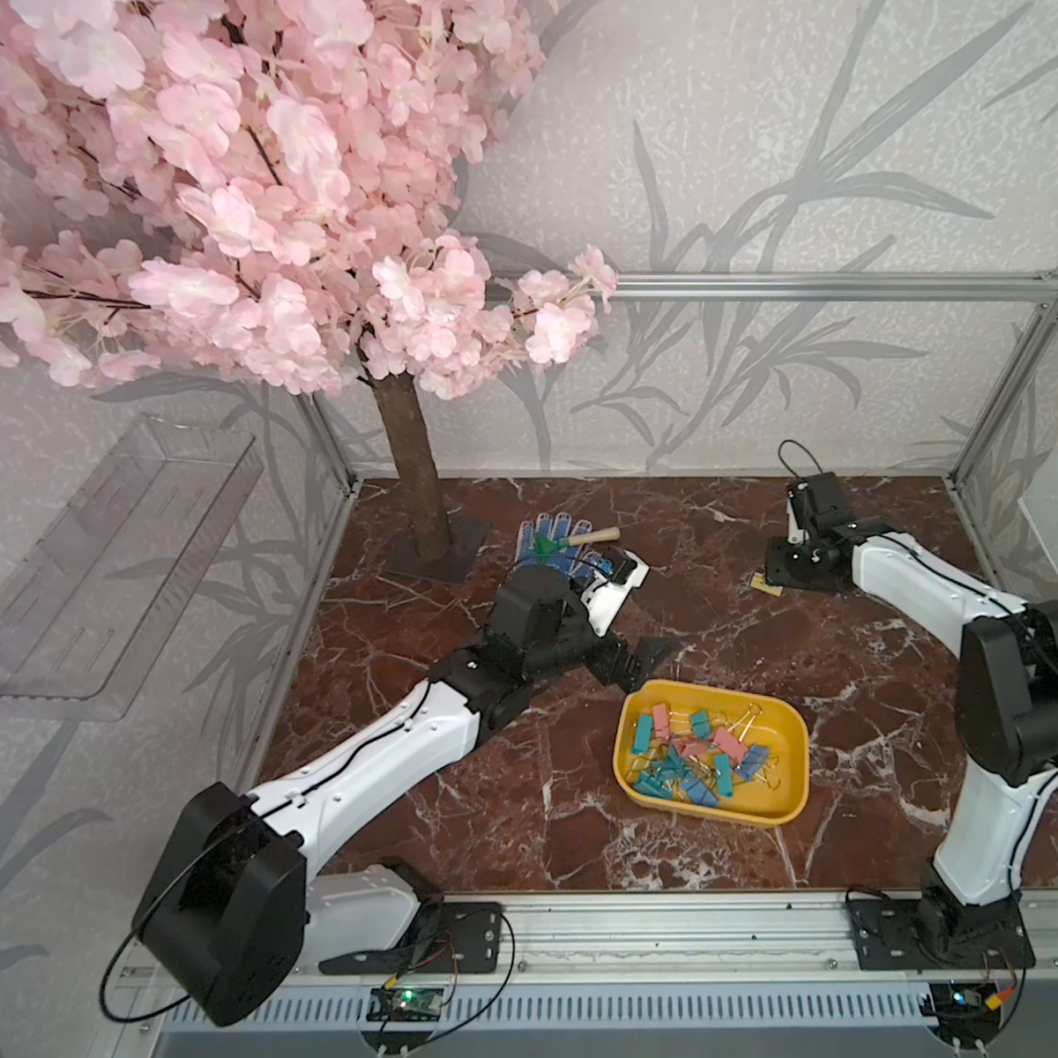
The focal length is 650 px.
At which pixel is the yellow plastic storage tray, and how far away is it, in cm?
(780, 725), 90.2 cm
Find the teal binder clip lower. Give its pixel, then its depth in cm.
(644, 733), 88.9 cm
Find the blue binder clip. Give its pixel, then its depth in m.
(757, 754), 0.878 m
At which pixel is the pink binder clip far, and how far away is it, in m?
(729, 743), 0.871 m
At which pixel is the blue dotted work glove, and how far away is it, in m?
(547, 538), 1.137 m
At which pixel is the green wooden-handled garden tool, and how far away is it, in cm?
(545, 548), 111.9 cm
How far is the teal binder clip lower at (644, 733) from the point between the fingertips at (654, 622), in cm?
19.5
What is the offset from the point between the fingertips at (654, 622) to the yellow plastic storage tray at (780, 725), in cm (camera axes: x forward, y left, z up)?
11.4, -18.0, -15.9
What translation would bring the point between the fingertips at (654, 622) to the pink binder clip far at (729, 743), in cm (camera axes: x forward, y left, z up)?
8.2, -10.4, -17.5
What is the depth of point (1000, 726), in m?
0.506
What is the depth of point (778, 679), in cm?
96.8
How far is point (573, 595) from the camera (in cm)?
74.5
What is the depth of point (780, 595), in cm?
105.7
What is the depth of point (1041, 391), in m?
1.051
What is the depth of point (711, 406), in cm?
116.5
